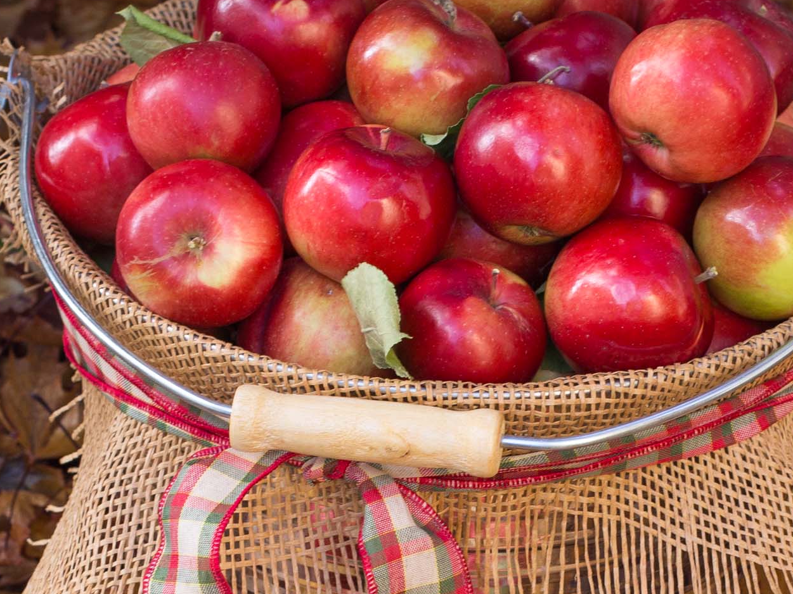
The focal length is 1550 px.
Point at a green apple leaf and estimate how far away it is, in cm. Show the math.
Pixel: (376, 314)
Endpoints: (360, 263), (400, 377)
Size in pixels = √((400 − 360)² + (377 − 263)²) = 121 px
Physical size ≈ 4.8 cm
Distance from the camera = focal length × physical size / size in pixels = 1550 × 4.8 / 121 = 61.5 cm
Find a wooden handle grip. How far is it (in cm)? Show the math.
Pixel: (367, 431)
Endpoints: (232, 417), (498, 444)
Size in pixels = √((498 − 232)² + (444 − 417)²) = 267 px
Physical size ≈ 9.8 cm
Distance from the camera = focal length × physical size / size in pixels = 1550 × 9.8 / 267 = 56.9 cm
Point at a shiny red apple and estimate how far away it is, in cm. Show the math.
Pixel: (368, 203)
Endpoints: (283, 205), (454, 199)
Size in pixels = √((454 − 283)² + (205 − 199)²) = 171 px
Physical size ≈ 7.1 cm
Distance from the camera = focal length × physical size / size in pixels = 1550 × 7.1 / 171 = 64.4 cm
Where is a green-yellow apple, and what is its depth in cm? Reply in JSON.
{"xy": [769, 237], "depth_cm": 65.7}
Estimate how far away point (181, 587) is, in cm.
59.1
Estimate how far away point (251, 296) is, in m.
0.65
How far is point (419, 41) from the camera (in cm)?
68.0
